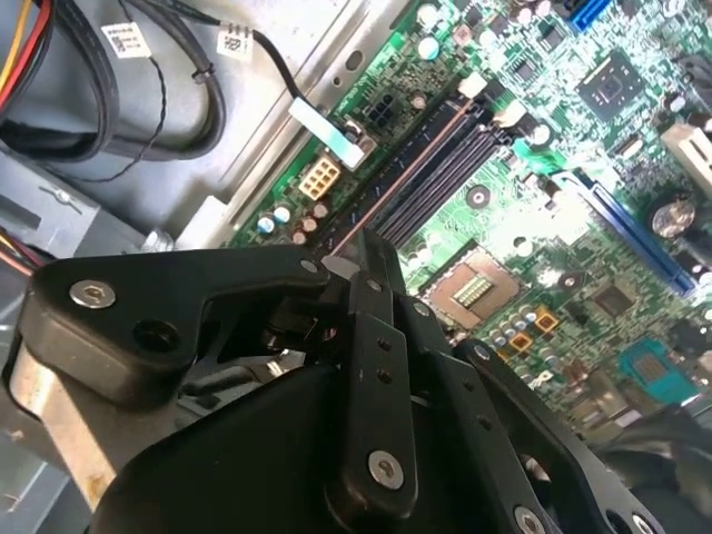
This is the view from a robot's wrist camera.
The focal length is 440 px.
1. how far away is the spot at (453,306) from the camera in this shot
A: 24.6 cm B: 12.2 cm C: 49.8 cm
A: 24.6 cm
2. Tell me if the spot at (23,46) is beyond 20 cm from the camera.
A: Yes B: No
B: No
3. Find the depth of the spot at (544,208).
A: 12.0 cm B: 22.0 cm C: 40.1 cm D: 73.3 cm
B: 22.0 cm
4. How far does the camera sit from the spot at (328,503)?
A: 9.0 cm B: 13.2 cm C: 6.1 cm
C: 6.1 cm
5. Depth estimate for the spot at (704,196), please.
A: 21.6 cm B: 33.3 cm
A: 21.6 cm
6. In three-dimensional space, how far apart are the spot at (23,46) and the spot at (527,67)?
A: 8.5 cm B: 18.9 cm C: 12.7 cm
B: 18.9 cm
7. Tell me the distance from the viewpoint to the spot at (527,67).
A: 30.7 cm B: 11.3 cm C: 6.9 cm D: 18.6 cm
D: 18.6 cm
8. is the camera less than 10 cm away from the spot at (611,425)
A: Yes B: No
B: No
